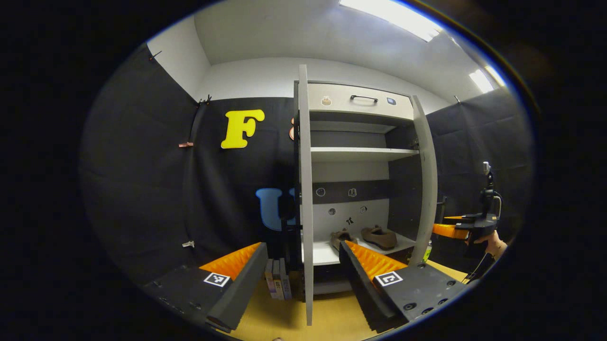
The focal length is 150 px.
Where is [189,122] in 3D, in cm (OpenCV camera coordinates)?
(-82.0, -41.7, 80.8)

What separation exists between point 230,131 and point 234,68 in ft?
3.20

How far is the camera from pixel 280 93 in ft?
3.52

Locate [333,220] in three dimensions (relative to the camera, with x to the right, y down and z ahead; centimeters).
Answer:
(15.2, 27.2, 72.2)

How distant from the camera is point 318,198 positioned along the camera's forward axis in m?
0.73

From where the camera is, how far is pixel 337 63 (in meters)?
1.43

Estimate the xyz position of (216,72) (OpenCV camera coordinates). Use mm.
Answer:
(-900, -1200, 1031)

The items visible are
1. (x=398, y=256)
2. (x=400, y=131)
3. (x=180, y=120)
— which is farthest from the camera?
(x=180, y=120)

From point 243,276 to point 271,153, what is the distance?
2.872 ft

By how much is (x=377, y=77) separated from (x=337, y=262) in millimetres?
2330

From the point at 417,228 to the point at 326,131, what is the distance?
2.272 ft

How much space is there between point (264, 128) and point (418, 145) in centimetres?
86.5

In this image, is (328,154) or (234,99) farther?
(234,99)

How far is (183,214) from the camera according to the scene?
0.73 metres

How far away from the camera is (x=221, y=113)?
87.5cm

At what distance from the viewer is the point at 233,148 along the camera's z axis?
2.824 ft

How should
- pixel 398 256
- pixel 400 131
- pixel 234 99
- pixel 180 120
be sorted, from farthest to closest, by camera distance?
pixel 234 99, pixel 180 120, pixel 400 131, pixel 398 256

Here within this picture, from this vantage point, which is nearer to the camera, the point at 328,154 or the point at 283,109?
the point at 328,154

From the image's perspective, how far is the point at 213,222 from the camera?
0.79m

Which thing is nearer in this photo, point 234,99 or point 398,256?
point 398,256

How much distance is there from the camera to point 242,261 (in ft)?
0.32

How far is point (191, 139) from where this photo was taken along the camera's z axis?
2.682 ft

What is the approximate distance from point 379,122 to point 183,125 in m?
1.19
